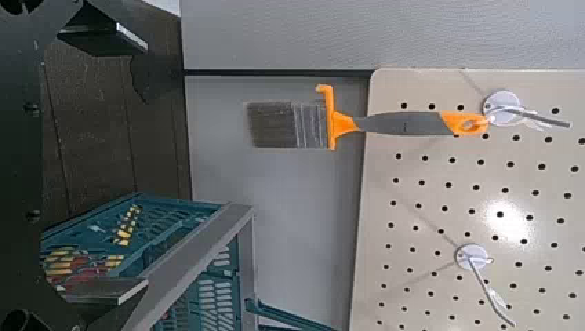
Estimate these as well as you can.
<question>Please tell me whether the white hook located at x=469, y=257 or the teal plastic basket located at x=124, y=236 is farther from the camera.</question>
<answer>The white hook.</answer>
